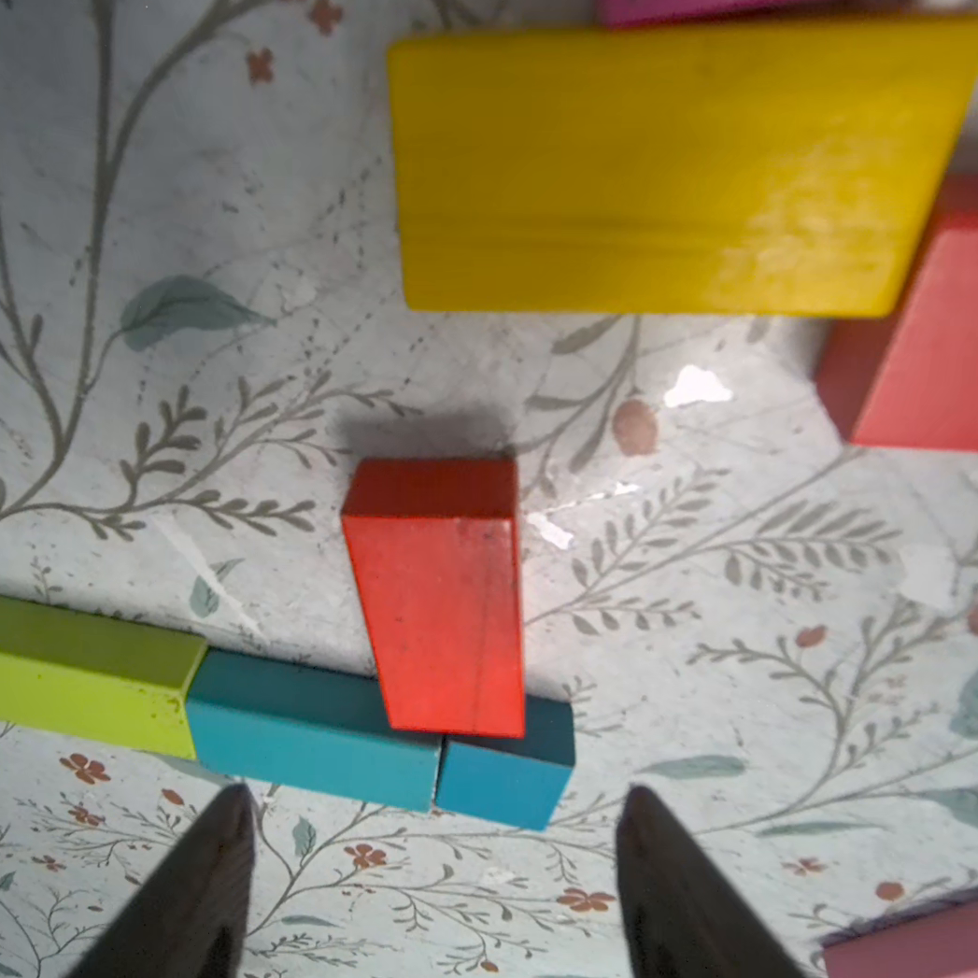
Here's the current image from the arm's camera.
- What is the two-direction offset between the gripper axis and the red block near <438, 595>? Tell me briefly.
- Go 0.2 centimetres to the left and 1.5 centimetres up.
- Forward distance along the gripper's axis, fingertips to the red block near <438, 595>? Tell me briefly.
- 3.1 centimetres forward.
